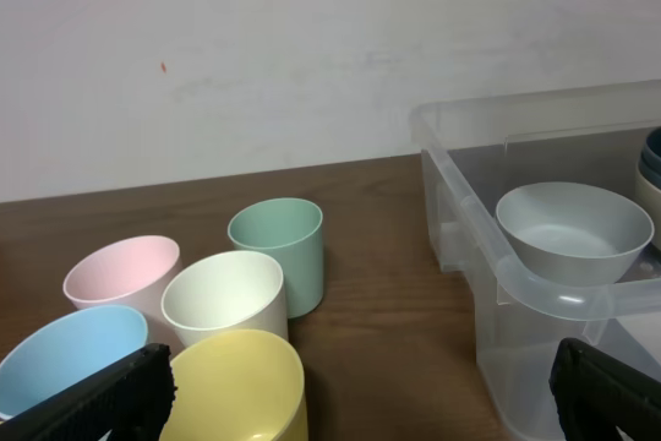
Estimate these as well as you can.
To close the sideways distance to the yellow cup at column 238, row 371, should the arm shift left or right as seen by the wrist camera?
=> left
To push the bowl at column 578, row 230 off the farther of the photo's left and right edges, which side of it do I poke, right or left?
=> right
